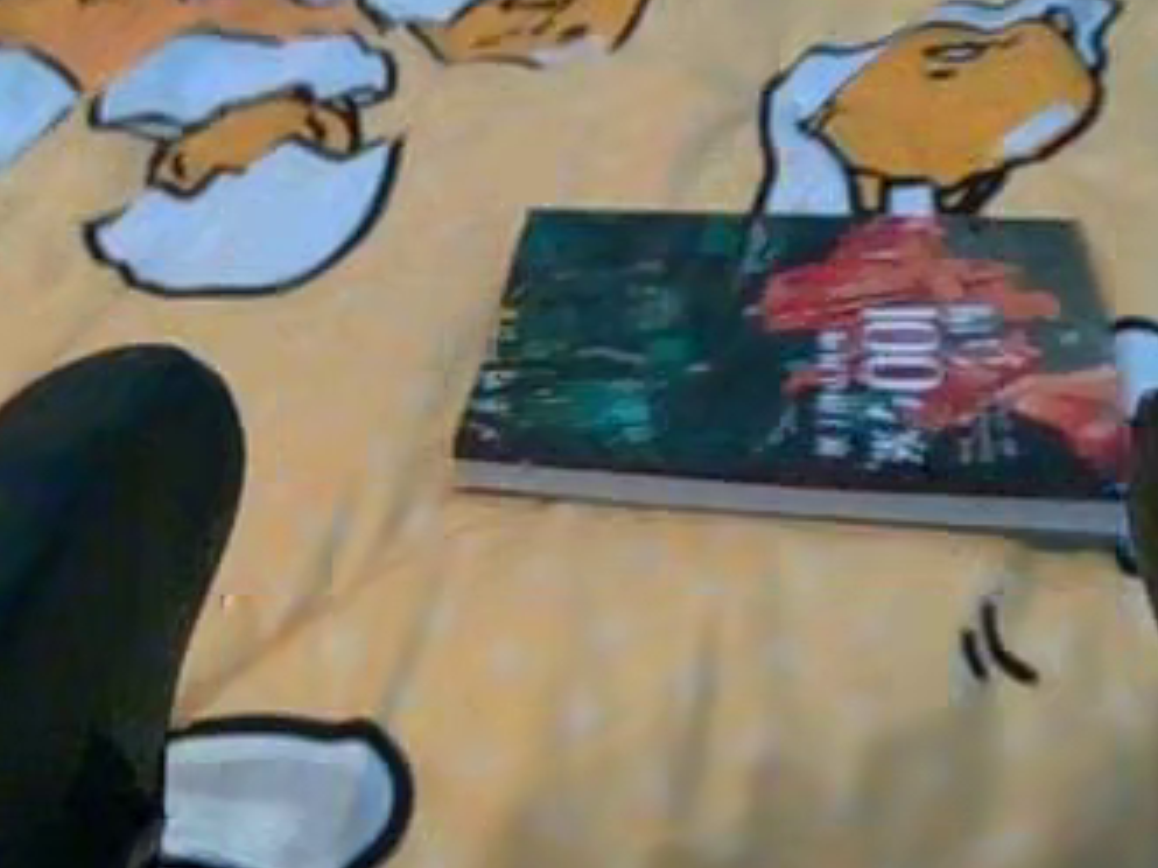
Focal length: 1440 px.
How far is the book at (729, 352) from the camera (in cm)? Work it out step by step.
True span ≈ 19.7 cm
Edges: (496, 334), (1117, 384)
Apparent span = sqrt((1117 - 496)^2 + (384 - 334)^2) = 623 px
Depth = focal length * true span / apparent span = 1440 * 19.7 / 623 = 45.5 cm
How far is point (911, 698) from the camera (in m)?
0.388
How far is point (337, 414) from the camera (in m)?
0.459
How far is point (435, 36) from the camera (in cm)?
70.5
